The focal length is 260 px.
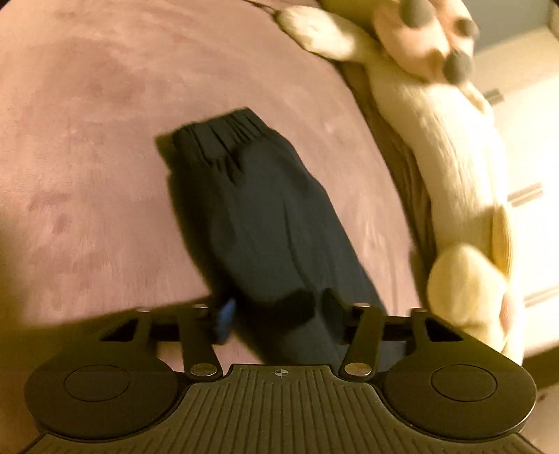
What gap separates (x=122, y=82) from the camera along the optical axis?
0.124 meters

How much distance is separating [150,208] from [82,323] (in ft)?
0.223

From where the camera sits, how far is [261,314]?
5.49 inches

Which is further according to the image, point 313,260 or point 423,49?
point 423,49

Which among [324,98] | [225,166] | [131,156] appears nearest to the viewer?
[131,156]

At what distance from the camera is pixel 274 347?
0.141 meters

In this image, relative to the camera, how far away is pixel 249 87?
8.85 inches

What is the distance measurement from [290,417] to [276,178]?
13.9 cm

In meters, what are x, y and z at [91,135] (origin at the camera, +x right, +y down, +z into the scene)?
(-0.101, -0.051, 0.105)

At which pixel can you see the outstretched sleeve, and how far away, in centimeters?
[279, 227], 15.4 centimeters

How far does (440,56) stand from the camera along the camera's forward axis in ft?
1.317

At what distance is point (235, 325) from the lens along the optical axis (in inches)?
5.53

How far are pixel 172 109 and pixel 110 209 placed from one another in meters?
0.084

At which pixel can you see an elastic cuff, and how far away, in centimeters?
(217, 136), 15.1 centimeters

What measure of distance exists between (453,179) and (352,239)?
367 millimetres

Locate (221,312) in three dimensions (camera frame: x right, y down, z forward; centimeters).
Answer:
(-2.4, 3.2, 10.1)

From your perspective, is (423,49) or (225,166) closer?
(225,166)

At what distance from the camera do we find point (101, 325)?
0.295 ft

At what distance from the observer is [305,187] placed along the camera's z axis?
17.9 cm
